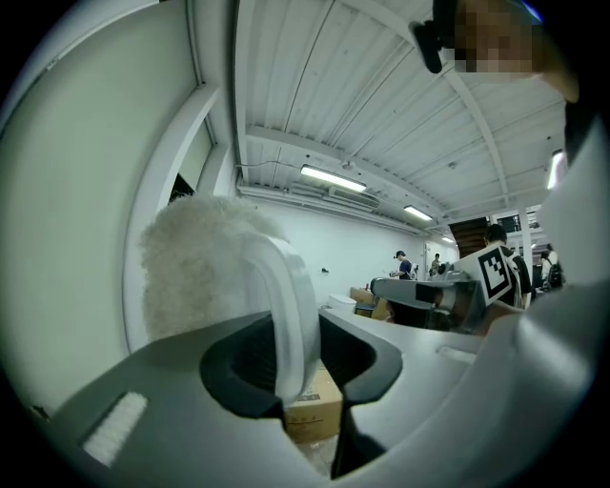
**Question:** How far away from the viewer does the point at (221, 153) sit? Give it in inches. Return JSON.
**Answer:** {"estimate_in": 60.5}

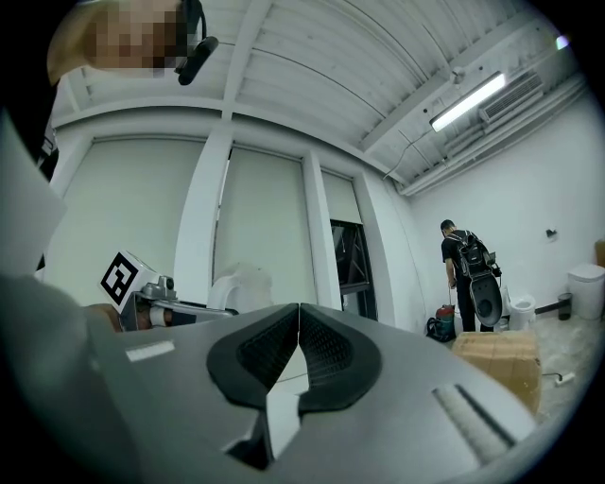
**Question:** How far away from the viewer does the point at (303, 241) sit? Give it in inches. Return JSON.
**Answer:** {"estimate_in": 50.3}

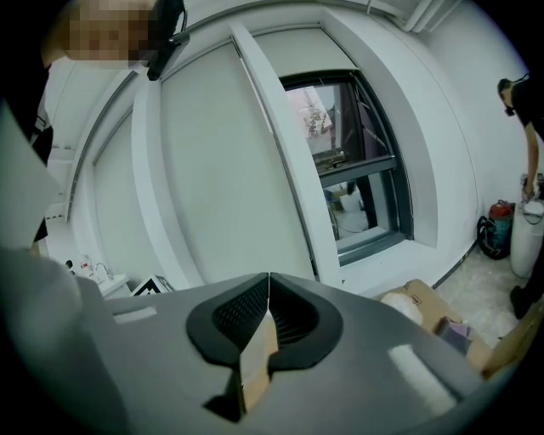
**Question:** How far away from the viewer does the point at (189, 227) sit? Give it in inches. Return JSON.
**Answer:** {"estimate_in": 31.0}

